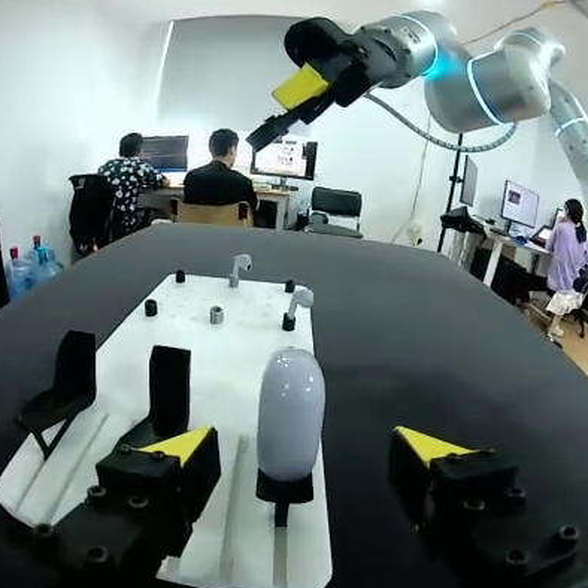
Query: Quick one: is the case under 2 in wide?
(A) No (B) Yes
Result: B
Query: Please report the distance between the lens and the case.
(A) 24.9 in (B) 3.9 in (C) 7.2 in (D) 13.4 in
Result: B
